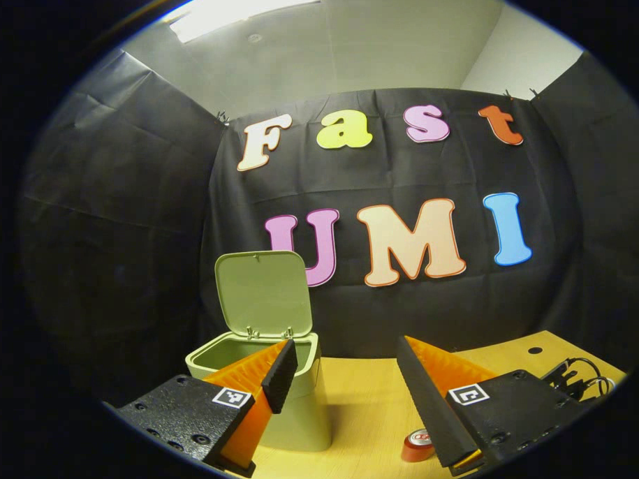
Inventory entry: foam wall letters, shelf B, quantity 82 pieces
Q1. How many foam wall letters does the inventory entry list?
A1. 82 pieces

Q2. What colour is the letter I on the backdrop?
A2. The letter I is blue.

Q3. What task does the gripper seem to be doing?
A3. Putting a small red object in the bin

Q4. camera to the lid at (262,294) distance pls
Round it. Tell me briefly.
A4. The range from the camera to the lid at (262,294) is 41 centimeters.

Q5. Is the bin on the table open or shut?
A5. The bin is open, with its lid standing up.

